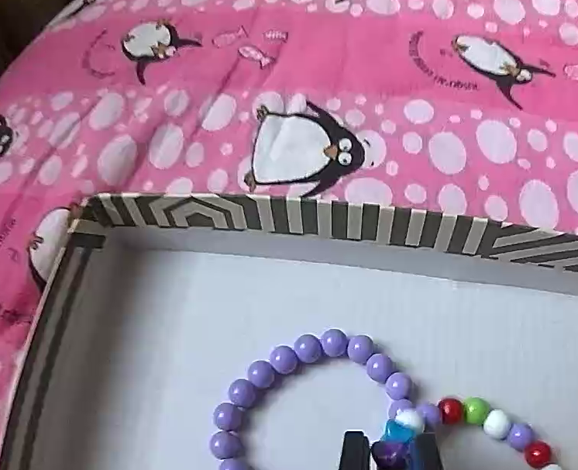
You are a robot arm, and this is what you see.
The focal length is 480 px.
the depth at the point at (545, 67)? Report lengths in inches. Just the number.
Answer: 8.6
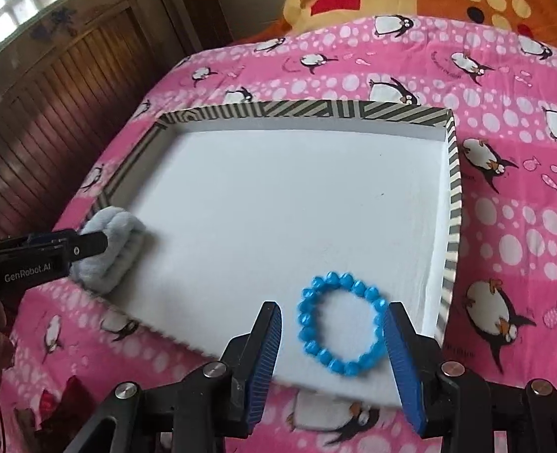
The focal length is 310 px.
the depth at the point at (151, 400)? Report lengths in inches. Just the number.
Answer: 2.8
